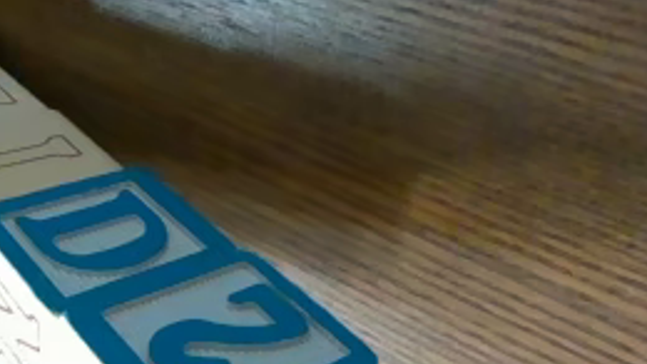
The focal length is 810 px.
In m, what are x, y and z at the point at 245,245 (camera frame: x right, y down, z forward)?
(-0.015, 0.012, 0.150)

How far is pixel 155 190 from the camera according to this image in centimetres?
13.0

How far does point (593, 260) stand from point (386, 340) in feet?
0.13

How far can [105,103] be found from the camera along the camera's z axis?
0.16 meters

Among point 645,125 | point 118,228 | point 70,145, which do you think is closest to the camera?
point 645,125

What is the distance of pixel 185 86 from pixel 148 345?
0.06 meters

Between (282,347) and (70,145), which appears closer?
(282,347)

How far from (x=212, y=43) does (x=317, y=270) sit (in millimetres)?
43

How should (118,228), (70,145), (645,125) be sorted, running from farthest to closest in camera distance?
(70,145), (118,228), (645,125)

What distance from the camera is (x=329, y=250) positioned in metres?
0.14

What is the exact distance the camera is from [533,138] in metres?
0.11

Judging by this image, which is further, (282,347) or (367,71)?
(367,71)

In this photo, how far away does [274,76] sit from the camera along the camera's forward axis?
5.26 inches

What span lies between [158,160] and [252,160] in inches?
1.03

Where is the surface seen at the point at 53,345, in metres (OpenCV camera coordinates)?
(-0.036, 0.022, 0.105)

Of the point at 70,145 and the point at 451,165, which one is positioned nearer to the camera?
the point at 451,165

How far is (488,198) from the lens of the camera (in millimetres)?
115

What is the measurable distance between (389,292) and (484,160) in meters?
0.03

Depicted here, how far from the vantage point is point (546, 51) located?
0.10 metres

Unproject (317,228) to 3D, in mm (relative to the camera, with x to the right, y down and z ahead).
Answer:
(-1, 8, 137)

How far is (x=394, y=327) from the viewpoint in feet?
0.43

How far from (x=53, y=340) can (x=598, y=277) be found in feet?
0.24

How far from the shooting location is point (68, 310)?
10.2 centimetres
